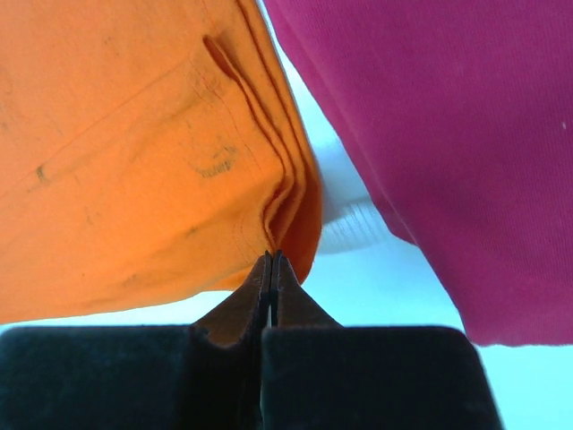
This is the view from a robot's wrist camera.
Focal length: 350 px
The orange cloth at (158, 166) is located 99 millimeters from the end effector's fingertips.
